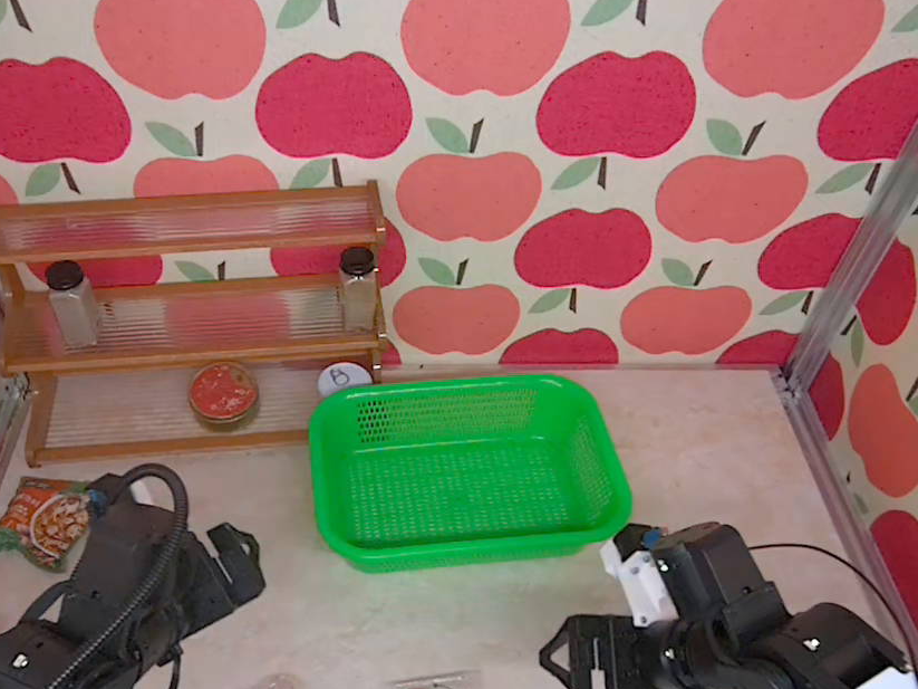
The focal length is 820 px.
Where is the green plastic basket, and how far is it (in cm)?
(409, 476), 111.0 cm
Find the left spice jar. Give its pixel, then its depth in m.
(73, 302), 0.989 m
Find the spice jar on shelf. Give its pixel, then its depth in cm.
(358, 294), 101.8 cm
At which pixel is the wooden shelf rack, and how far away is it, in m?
(147, 325), 1.168 m
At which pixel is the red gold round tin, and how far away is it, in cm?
(223, 393), 114.8 cm
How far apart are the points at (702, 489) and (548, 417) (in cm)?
23.4
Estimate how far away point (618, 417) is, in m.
1.171
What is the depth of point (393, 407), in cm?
109.7
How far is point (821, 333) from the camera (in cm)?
118.0
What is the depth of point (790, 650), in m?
0.536
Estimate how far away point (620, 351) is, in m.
1.259
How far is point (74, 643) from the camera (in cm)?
51.9
